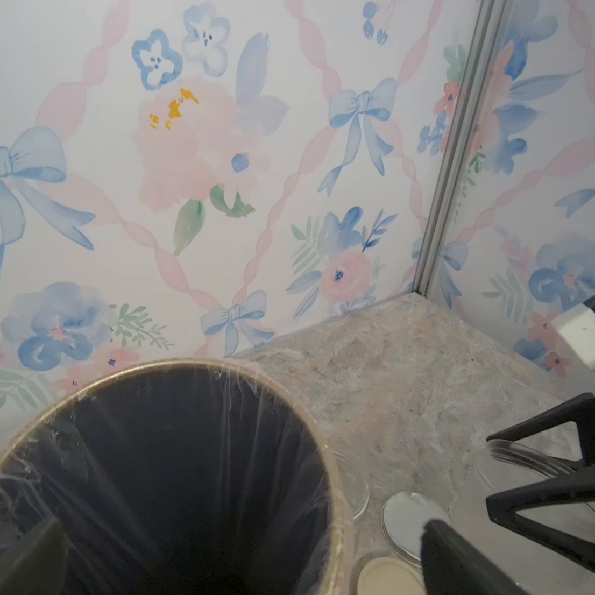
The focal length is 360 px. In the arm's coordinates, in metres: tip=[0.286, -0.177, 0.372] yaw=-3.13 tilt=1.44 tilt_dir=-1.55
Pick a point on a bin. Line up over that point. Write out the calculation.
Bin: pixel (180, 467)
Where the gripper would land: below the image
Offset right in the image ~ -0.068 m
Offset up in the image ~ 0.153 m
Image right, in the arm's axes = (cos(yaw), sin(yaw)) = (cos(-3.13), sin(-3.13)) = (-1.000, -0.012)
Image up, in the arm's axes = (-sin(yaw), cos(yaw)) = (0.012, -1.000)
Move = offset right * image right + offset up * image up = -0.068 * (-1.000, -0.012) + 0.153 * (0.012, -1.000) = (0.070, -0.152) m
Target = tip + move = (0.286, -0.177) + (0.070, -0.152) = (0.356, -0.329) m
Distance to move = sqrt(0.070**2 + (-0.152)**2) = 0.167 m
Lined up before moving (within 0.02 m)? 0.167 >= 0.02, so no
